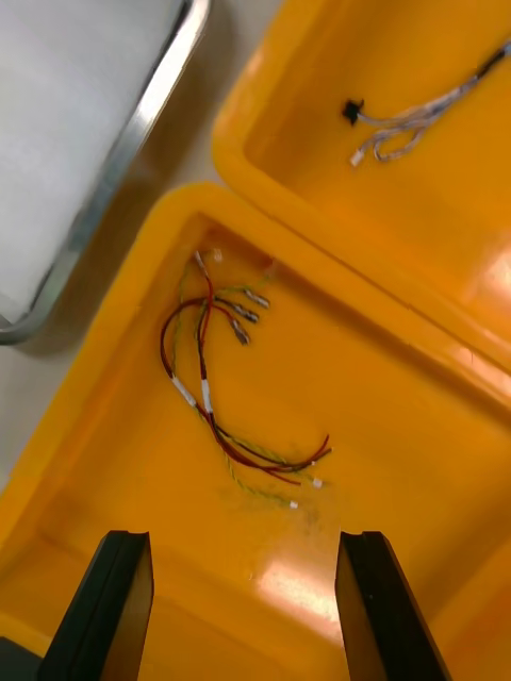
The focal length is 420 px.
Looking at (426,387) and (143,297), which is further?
(426,387)

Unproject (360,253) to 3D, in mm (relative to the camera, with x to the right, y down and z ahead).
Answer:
(55, -42, 204)

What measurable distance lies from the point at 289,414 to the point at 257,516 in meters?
0.084

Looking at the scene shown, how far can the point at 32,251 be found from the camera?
0.267 m

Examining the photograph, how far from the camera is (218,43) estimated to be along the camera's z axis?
246 mm

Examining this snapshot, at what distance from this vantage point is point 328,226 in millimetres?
202

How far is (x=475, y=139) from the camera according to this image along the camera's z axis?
24.7 cm

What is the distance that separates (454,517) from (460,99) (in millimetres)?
278

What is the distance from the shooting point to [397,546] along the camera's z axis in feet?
1.020

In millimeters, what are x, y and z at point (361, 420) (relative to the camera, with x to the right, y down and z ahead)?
(79, 56, 289)

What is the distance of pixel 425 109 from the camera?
24.1 centimetres

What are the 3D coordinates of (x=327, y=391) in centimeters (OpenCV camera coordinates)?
(5.5, 3.5, 28.6)

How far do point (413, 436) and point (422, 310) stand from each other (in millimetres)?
119

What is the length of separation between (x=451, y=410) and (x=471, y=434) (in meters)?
0.024

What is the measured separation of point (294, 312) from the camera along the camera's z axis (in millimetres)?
275

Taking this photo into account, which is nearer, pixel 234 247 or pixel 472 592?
pixel 234 247

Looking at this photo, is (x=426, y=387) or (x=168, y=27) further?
(x=426, y=387)

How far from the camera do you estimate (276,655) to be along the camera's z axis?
13.24 inches

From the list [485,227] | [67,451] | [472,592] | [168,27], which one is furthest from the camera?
[472,592]

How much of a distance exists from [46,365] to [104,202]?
127 millimetres

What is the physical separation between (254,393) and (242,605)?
0.177 metres

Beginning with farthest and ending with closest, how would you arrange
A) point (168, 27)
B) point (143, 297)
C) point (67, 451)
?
point (67, 451) → point (168, 27) → point (143, 297)

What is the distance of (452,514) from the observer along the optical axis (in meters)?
0.303
